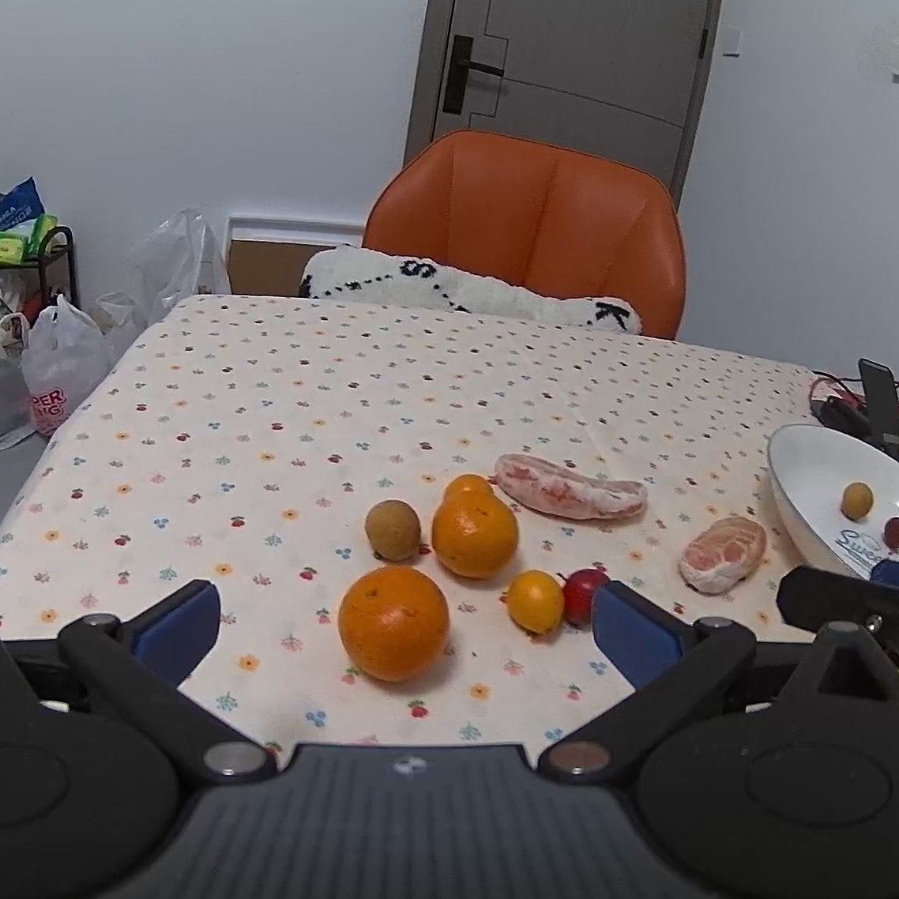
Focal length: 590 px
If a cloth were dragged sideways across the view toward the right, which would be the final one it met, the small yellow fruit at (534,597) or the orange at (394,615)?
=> the small yellow fruit
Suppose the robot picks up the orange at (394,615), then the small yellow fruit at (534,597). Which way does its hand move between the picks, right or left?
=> right
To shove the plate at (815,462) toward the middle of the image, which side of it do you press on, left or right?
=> right
